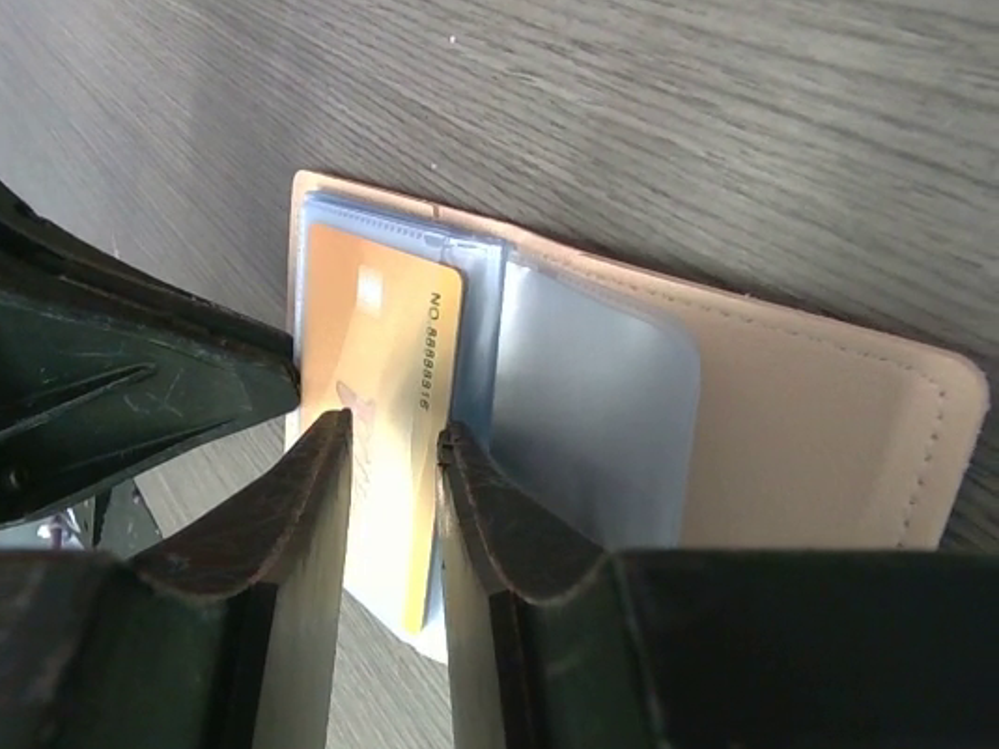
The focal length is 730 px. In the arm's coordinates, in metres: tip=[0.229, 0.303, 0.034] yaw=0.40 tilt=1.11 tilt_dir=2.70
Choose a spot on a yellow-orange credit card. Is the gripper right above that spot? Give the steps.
Yellow-orange credit card: at (378, 305)
Going straight down, the gripper lands at: (425, 424)
Offset right in the image ≈ -0.016 m
Offset up in the image ≈ 0.024 m
Image right, in the arm's axes = (cos(yaw), sin(yaw)) = (cos(0.40), sin(0.40)) = (0.921, 0.389)
Image up, in the arm's axes = (-sin(yaw), cos(yaw)) = (-0.389, 0.921)
Move = offset right × image right + offset up × image up = -0.016 × (0.921, 0.389) + 0.024 × (-0.389, 0.921) = (-0.024, 0.016) m
New position = tip + move = (0.229, 0.303) + (-0.024, 0.016) = (0.205, 0.319) m
Distance to move = √((-0.024)² + 0.016²) = 0.029 m
Lined up (within 0.02 m)? 0.029 ≥ 0.02, so no
